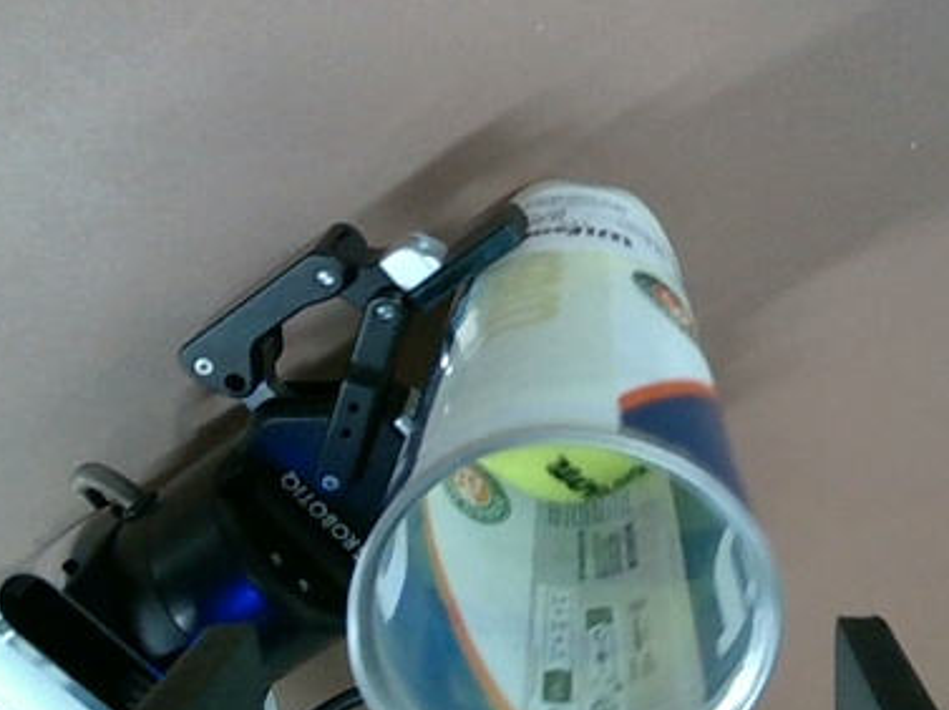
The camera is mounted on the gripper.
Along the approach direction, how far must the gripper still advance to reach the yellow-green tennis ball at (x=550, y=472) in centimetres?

Estimated 8.8 cm.

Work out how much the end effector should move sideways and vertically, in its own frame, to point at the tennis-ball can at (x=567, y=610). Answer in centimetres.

You'd move 0.1 cm to the right and 2.1 cm down.

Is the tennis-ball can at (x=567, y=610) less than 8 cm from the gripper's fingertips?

Yes.

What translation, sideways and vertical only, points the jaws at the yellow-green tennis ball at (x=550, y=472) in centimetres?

0.5 cm to the left and 0.0 cm up.

